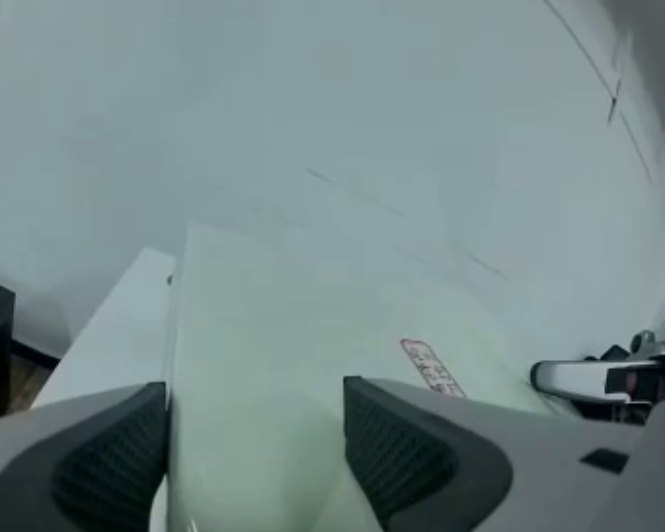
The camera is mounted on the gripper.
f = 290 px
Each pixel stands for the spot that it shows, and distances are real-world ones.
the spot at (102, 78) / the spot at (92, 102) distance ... 7.1 cm
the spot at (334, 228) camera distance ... 92.1 cm
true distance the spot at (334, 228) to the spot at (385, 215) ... 17.6 cm
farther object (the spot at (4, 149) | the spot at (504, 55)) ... The spot at (504, 55)
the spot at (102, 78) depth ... 52.6 cm
